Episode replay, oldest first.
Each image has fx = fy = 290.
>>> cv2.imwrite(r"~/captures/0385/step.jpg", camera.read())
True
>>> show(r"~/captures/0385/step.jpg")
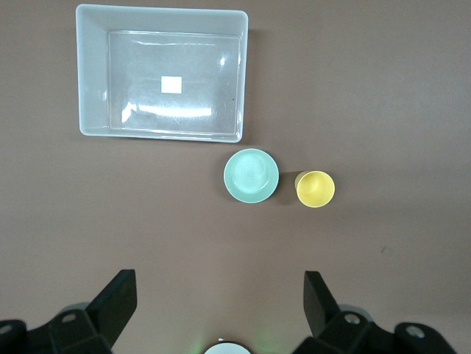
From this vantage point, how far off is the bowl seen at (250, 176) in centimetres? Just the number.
66.3
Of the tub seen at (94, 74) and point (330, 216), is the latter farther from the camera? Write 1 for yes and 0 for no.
1
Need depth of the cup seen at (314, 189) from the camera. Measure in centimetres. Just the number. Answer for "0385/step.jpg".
63.3
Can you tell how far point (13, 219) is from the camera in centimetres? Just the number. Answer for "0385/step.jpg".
68.5
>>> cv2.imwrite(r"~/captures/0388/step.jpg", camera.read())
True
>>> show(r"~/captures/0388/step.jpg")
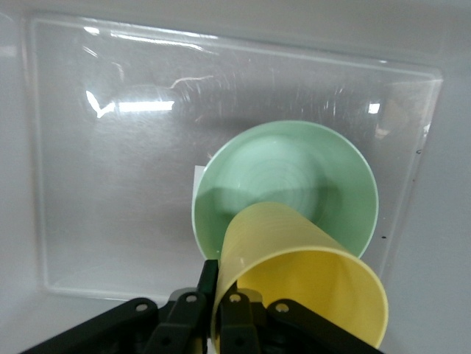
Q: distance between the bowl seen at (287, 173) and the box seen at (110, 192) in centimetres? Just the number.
13.8
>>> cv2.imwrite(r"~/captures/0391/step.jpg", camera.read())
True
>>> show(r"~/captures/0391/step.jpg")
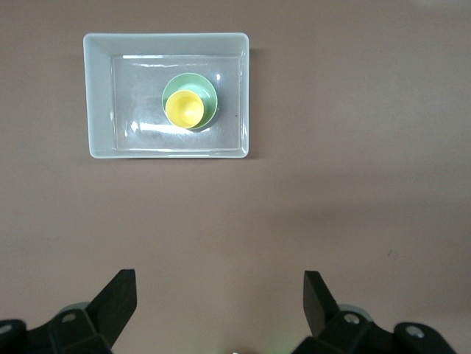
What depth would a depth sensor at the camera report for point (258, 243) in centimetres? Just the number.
69.5
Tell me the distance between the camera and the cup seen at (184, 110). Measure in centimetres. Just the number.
58.8
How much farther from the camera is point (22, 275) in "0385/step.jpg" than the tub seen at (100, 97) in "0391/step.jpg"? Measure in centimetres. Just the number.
10.7
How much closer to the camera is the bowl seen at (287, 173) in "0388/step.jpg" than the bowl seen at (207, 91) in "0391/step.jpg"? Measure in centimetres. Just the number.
41.1
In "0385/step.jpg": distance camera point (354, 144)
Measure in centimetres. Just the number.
64.9
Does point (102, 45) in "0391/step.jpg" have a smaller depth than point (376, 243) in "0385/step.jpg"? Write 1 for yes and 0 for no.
1
